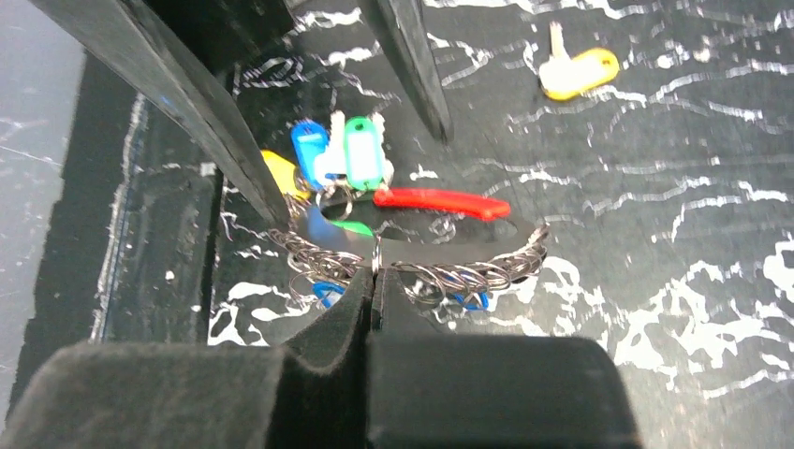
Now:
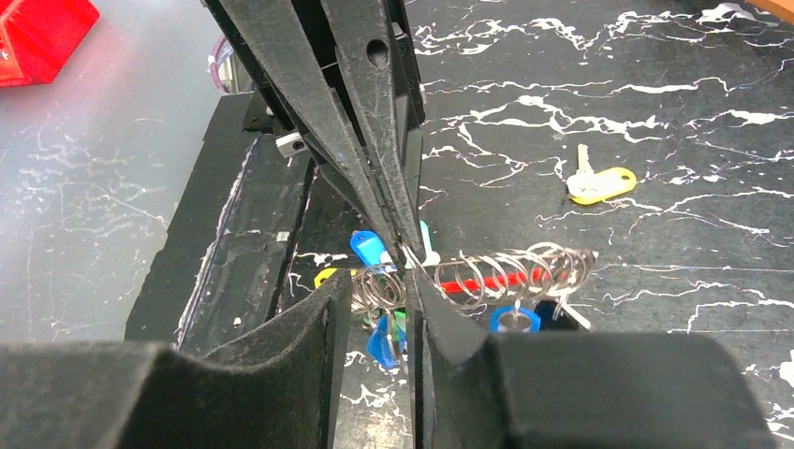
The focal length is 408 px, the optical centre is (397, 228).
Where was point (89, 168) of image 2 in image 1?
out of view
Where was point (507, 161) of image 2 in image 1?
[468, 52]
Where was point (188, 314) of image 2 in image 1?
[108, 274]
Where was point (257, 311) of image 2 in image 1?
[191, 261]
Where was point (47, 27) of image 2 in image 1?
out of view
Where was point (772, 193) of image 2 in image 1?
[769, 70]
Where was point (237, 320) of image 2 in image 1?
[169, 274]
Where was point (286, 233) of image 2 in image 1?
[211, 165]
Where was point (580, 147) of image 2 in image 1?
[553, 28]
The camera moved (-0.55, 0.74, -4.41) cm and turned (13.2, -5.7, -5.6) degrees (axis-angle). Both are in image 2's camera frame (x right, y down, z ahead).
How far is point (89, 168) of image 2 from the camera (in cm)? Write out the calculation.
Match in image 1: out of view, so can't triangulate
Depth by eye ≈ 42.4 cm
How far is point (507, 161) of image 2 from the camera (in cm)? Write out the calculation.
Match in image 1: (468, 52)
Lens distortion: small
With the camera's turn undone = (468, 52) rotated by (-13.2, 5.7, 5.6) degrees = (516, 161)
Parallax in x = 516 − 507 = 9 px, too small to triangulate
Depth by eye ≈ 32.4 cm
